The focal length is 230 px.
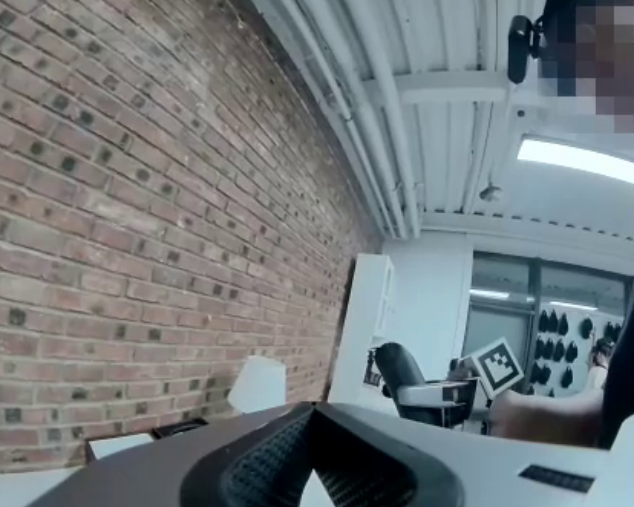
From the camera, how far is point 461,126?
1657mm

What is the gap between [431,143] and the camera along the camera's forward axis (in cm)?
193.4

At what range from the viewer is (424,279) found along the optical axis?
2.749 metres

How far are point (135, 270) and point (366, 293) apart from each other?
161.1 centimetres

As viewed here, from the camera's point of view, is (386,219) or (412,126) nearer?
(412,126)

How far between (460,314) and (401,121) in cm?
223.7

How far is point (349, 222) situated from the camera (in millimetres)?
1948

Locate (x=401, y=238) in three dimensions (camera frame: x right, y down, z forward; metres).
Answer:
(1.104, -0.213, 2.914)

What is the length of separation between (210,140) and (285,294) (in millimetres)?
786

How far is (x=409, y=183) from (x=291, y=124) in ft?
3.901

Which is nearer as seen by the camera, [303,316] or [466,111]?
[303,316]

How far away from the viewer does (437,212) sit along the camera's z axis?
9.811ft

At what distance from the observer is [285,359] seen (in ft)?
3.896

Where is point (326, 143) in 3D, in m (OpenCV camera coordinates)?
(0.069, -0.749, 1.506)

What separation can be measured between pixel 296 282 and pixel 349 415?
1183 mm

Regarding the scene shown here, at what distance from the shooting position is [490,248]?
2.701 meters

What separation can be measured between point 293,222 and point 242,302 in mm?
505

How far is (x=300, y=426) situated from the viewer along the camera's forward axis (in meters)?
0.085

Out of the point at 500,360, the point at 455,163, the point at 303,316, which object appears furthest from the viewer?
the point at 455,163

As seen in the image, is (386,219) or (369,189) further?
(386,219)

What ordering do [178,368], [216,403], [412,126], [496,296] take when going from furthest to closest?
1. [496,296]
2. [412,126]
3. [216,403]
4. [178,368]

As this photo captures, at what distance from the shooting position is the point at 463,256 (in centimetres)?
271.6

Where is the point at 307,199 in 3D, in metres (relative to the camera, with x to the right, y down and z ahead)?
(-0.056, -0.310, 1.317)
